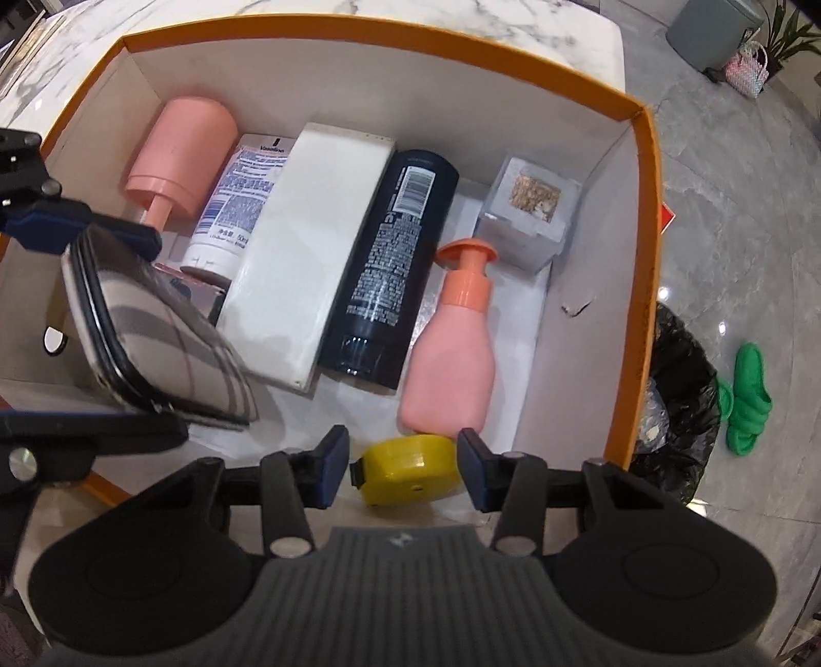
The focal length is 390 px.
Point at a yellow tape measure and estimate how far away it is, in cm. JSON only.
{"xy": [406, 470], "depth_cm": 19.0}
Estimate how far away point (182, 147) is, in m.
0.18
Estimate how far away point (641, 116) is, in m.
0.14
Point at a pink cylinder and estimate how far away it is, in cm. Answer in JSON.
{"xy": [180, 154], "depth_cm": 18.4}
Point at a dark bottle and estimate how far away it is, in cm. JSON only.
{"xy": [390, 267], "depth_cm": 20.9}
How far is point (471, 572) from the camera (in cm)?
4.9
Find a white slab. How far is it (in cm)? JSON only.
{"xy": [303, 257], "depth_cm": 20.9}
